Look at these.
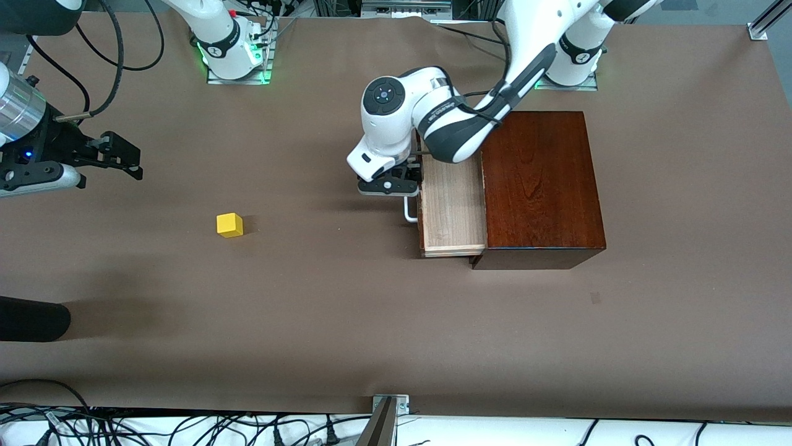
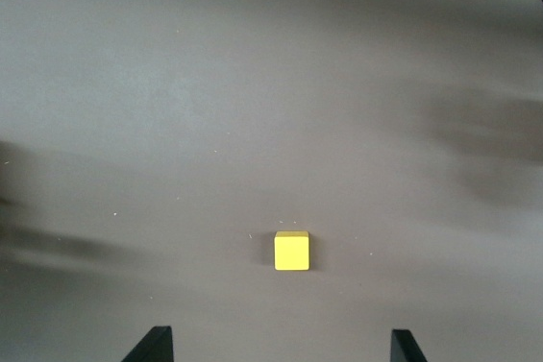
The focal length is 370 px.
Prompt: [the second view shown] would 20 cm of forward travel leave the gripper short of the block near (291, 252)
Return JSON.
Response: {"estimate": true}

